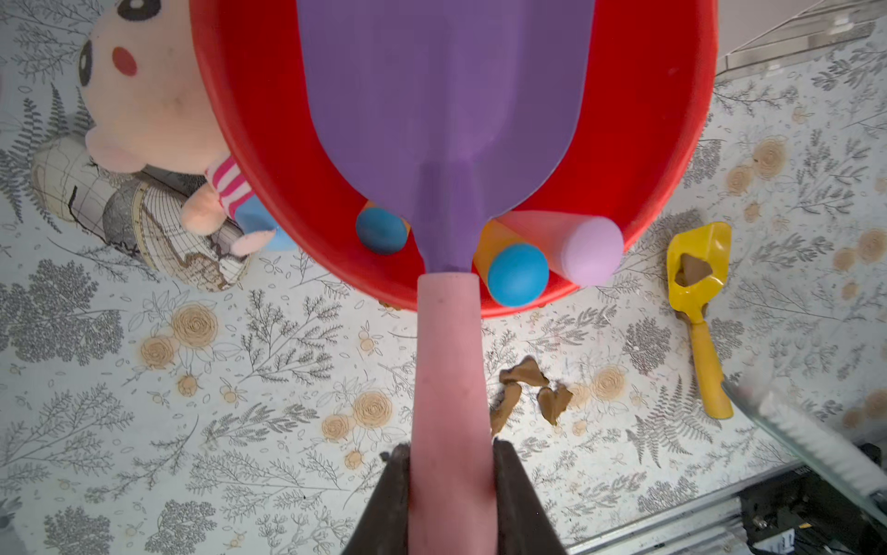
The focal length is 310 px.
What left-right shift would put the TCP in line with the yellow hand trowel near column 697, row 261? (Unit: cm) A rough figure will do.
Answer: Just about 27 centimeters right.
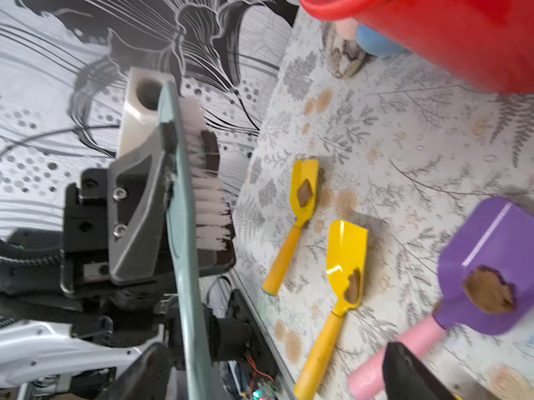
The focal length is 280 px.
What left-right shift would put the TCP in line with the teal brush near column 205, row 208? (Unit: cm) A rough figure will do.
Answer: Just about 3 centimeters left.
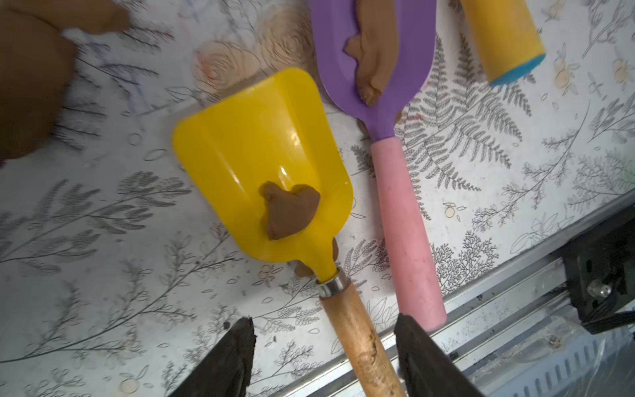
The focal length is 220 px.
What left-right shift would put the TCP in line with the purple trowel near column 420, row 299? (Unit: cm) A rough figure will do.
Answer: Just about 5 centimeters right.
